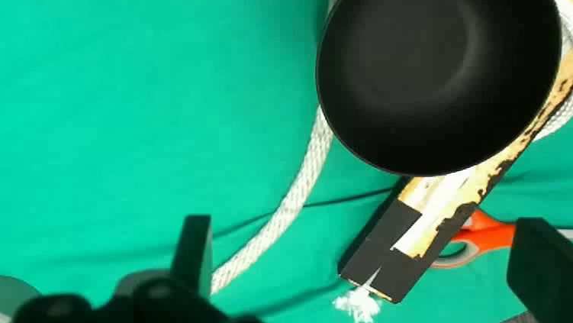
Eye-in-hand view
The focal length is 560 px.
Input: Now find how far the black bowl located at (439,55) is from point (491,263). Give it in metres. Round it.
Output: 0.23 metres
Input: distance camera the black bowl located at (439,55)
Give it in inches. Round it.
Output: 18 inches
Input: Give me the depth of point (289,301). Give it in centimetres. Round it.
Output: 57 centimetres
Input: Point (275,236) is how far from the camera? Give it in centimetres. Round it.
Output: 52 centimetres
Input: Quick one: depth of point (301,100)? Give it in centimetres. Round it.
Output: 48 centimetres
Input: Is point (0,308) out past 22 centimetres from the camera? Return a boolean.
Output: true
